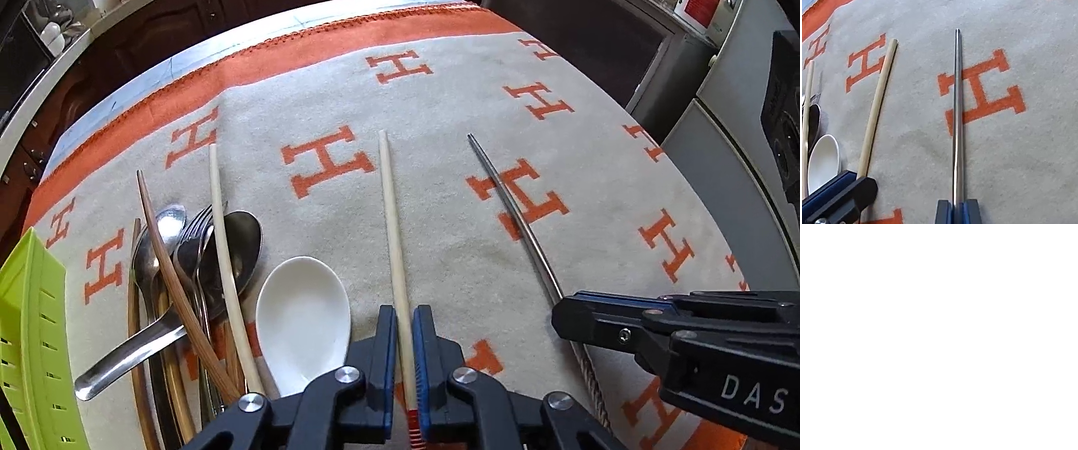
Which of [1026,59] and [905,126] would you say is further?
[905,126]

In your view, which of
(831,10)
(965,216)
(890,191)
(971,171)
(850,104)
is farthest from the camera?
(831,10)

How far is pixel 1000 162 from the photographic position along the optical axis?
0.125m

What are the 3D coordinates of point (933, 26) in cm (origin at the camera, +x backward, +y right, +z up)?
(-18.8, -0.6, 6.5)

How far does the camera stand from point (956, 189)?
126mm

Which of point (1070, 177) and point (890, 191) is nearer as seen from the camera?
point (1070, 177)

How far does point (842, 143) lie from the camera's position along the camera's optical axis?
19.1 cm

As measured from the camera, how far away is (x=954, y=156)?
13.5 cm

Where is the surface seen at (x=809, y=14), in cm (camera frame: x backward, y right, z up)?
(-35.1, -20.7, 15.9)

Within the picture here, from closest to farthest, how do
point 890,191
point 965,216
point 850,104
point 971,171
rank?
point 965,216 < point 971,171 < point 890,191 < point 850,104

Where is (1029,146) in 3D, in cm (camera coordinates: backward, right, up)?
(-12.0, 4.4, -1.7)

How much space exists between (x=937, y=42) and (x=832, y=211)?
13.0 centimetres

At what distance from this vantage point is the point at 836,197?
136 millimetres

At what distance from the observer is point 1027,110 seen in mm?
128

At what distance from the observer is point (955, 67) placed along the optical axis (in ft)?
0.524

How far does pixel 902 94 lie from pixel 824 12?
23.5cm

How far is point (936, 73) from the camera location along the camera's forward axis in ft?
0.551

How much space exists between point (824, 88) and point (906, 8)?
10.9 centimetres

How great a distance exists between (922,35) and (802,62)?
7.45 inches

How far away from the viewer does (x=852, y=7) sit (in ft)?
0.886

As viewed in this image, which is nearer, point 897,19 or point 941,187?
point 941,187

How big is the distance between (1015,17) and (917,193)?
125 millimetres

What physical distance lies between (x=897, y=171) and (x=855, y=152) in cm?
4.4
